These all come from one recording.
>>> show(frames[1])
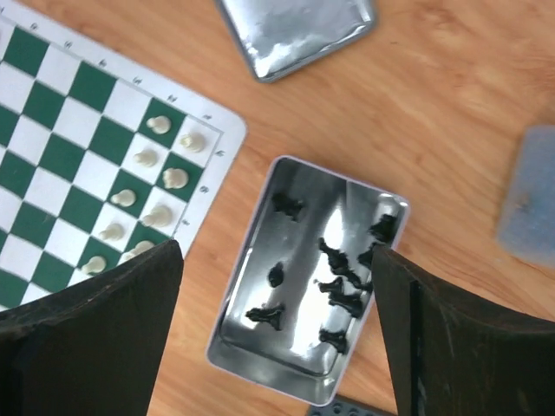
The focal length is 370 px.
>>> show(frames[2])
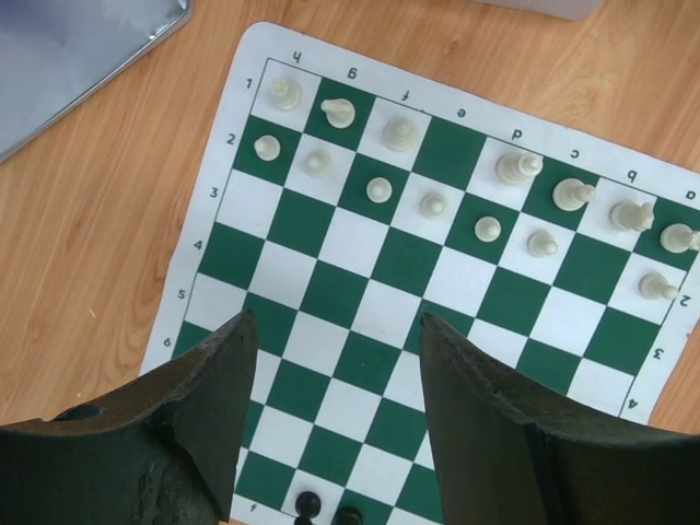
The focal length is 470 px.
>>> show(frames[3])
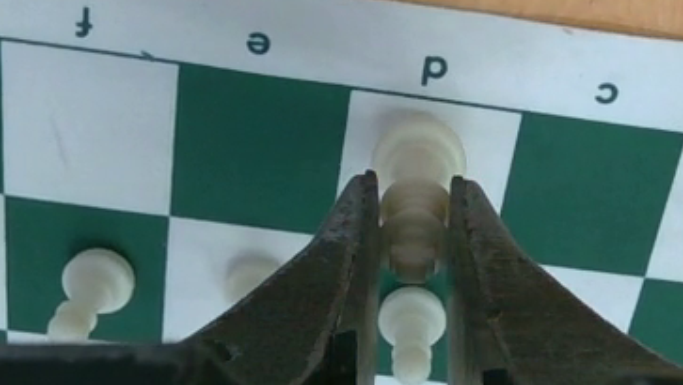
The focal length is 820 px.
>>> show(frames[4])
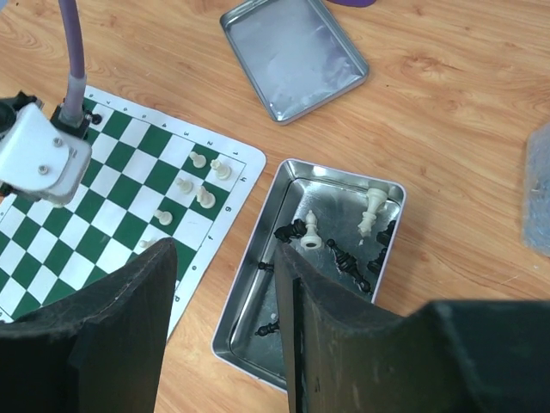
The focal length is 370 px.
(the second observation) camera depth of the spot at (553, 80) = 29cm
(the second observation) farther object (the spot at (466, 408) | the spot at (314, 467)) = The spot at (314, 467)
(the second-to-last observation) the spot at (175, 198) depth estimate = 19cm
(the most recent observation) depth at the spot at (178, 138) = 45cm
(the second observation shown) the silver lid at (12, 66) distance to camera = 32cm
